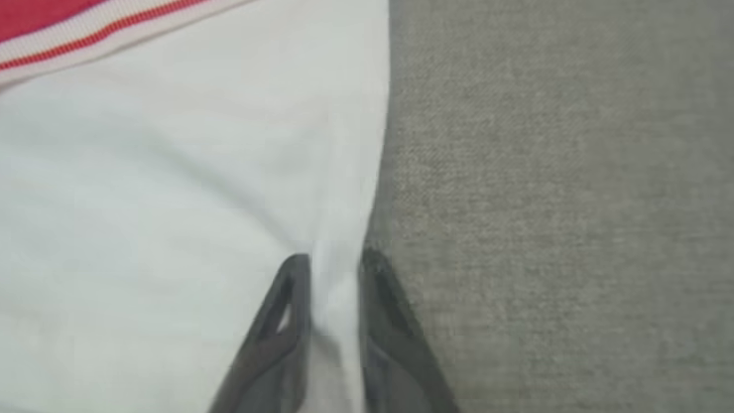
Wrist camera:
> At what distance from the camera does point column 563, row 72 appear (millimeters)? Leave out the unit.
110
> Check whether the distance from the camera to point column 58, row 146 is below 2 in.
No.
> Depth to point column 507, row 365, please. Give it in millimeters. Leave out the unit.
87
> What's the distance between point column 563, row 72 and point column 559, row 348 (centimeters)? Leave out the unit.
5.9
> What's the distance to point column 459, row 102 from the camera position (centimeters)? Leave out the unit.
11.0
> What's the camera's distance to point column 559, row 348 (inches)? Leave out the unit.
3.4
